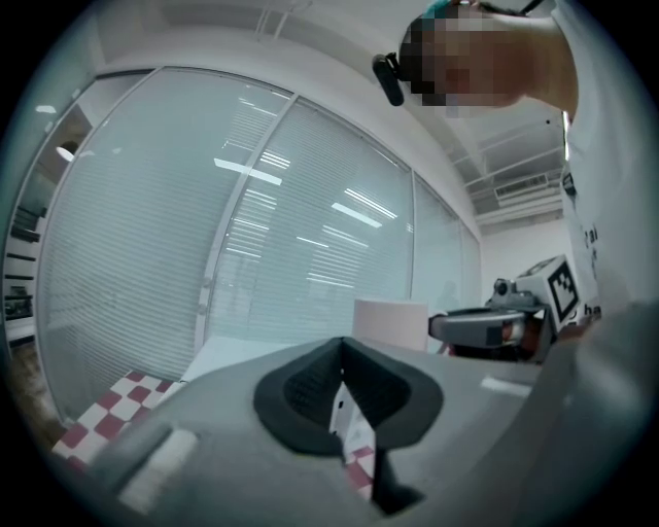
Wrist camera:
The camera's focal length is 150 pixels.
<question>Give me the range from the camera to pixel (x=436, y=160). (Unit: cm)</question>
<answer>165.9</answer>
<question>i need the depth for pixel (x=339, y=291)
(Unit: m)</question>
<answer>0.758</answer>
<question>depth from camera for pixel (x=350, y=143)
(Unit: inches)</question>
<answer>36.6</answer>
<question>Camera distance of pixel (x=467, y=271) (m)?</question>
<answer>1.710</answer>
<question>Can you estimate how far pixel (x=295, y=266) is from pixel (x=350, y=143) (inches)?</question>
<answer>37.0</answer>
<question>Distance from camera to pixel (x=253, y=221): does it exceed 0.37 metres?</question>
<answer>Yes</answer>
